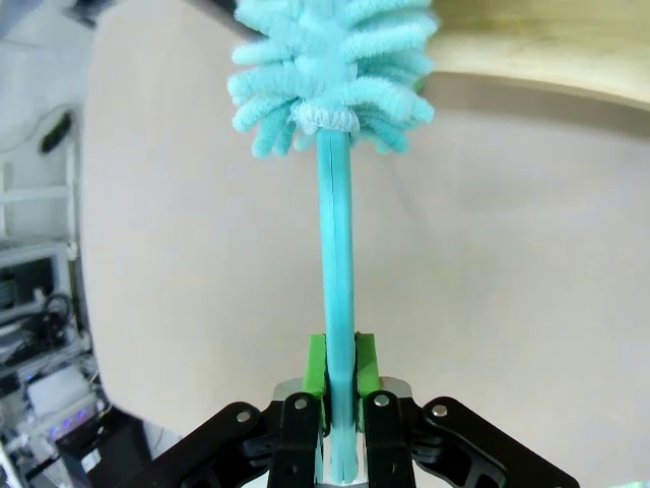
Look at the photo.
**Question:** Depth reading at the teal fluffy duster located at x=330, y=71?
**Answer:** Roughly 11.3 cm.

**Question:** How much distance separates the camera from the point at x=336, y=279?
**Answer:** Roughly 12.0 cm.

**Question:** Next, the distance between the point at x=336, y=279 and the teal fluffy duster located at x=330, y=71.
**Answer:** Roughly 6.9 cm.

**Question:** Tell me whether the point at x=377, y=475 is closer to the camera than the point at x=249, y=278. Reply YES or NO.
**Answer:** YES.

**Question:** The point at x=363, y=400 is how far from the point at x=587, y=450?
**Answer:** Roughly 39.6 cm.

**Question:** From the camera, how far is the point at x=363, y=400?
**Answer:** Roughly 10.8 cm.

